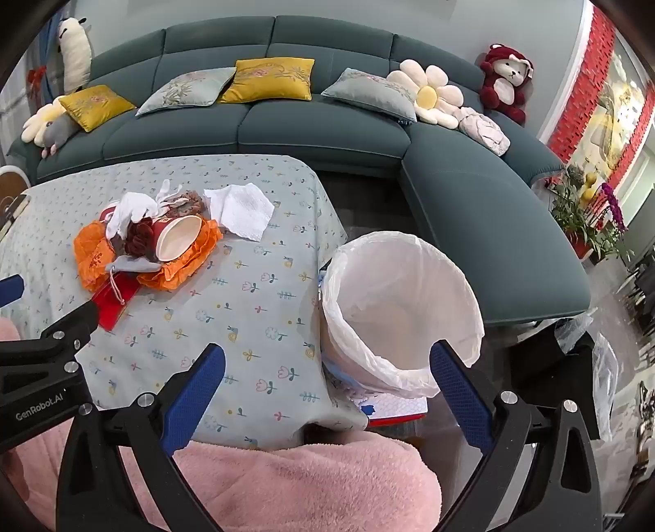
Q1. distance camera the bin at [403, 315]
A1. The bin at [403, 315] sits about 52.4 cm away.

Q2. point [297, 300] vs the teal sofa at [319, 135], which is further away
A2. The teal sofa at [319, 135], it's more distant.

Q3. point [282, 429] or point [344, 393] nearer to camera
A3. Point [282, 429] is in front.

